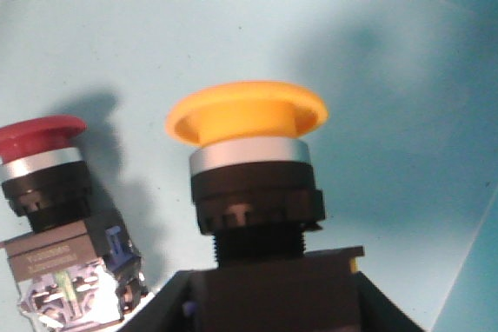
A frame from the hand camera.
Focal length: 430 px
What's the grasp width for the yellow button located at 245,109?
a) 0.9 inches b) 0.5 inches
b

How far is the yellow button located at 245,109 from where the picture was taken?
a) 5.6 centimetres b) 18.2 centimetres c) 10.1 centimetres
c

